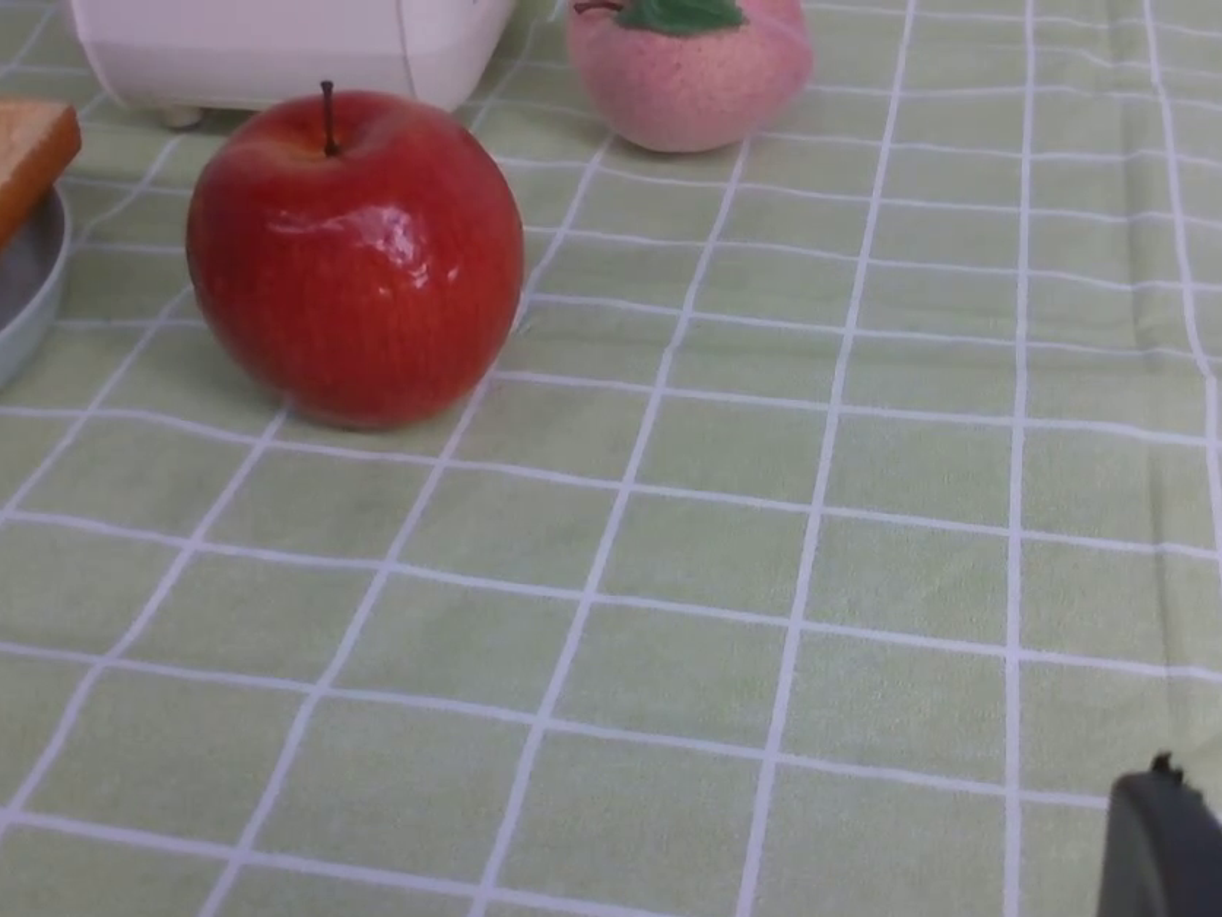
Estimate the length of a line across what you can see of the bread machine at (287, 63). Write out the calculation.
Real size: about 12.6 cm
Edges: (89, 63), (486, 63)
Size in the image = 486 - 89 = 397 px
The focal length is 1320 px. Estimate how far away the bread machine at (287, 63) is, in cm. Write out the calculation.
Depth = focal length * real size / size in the image = 1320 * 12.6 / 397 = 41.9 cm
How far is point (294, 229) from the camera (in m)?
0.29
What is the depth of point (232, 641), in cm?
28.7
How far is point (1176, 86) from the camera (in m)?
0.48
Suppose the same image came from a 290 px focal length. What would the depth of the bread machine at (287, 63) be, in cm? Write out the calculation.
Depth = focal length * real size / size in the image = 290 * 12.6 / 397 = 9.2 cm
